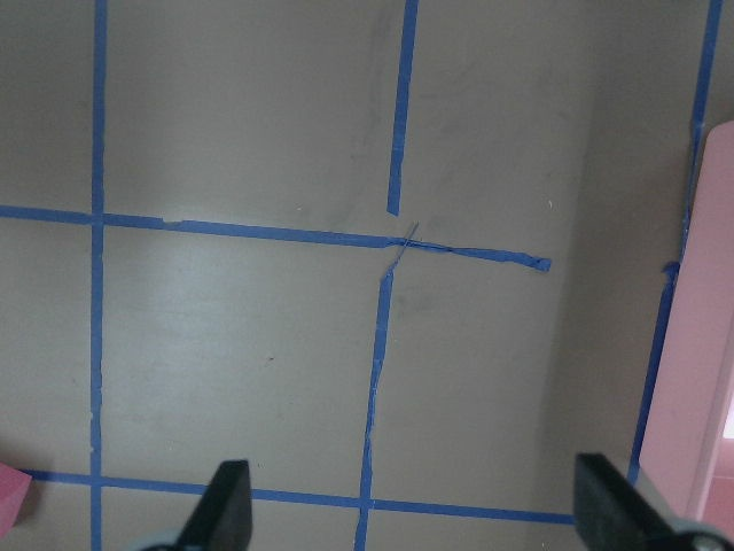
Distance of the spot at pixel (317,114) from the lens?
Maybe 16.7 in.
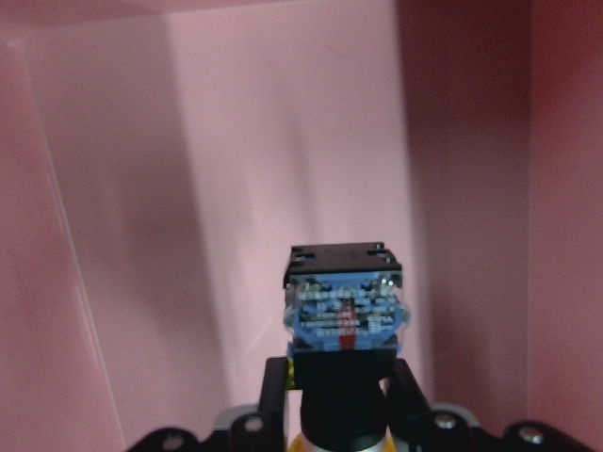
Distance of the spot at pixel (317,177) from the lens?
Maybe 8.0 in.
